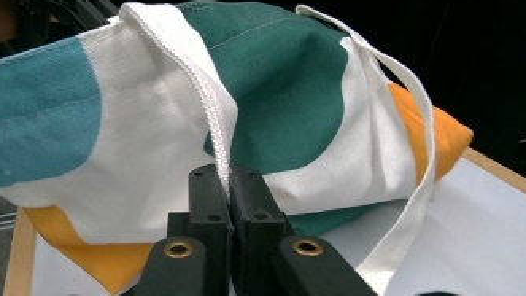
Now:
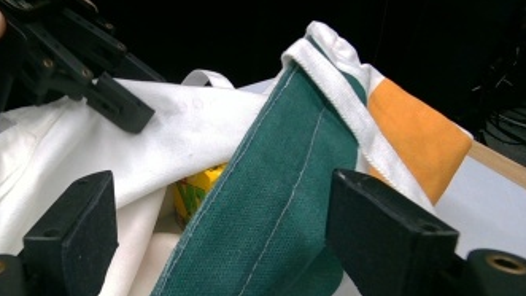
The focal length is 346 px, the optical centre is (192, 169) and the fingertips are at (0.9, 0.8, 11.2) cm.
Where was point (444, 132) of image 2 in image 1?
[445, 121]
